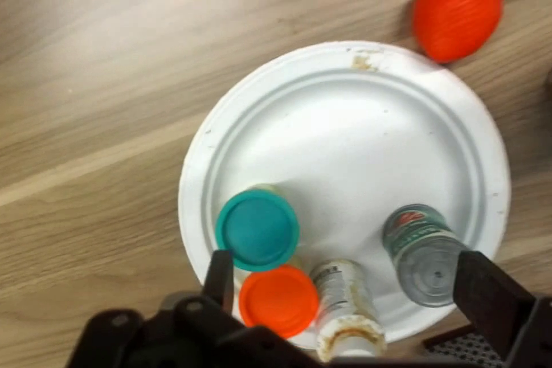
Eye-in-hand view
Let's figure out how wide the tin can at (423,246) is. In cm, please. Answer: 3.9
Give me the range from the camera to the plate at (350,124). In cm, please. Answer: 27.9
Whats the length of the tin can at (423,246)
In cm, please. Answer: 7.2
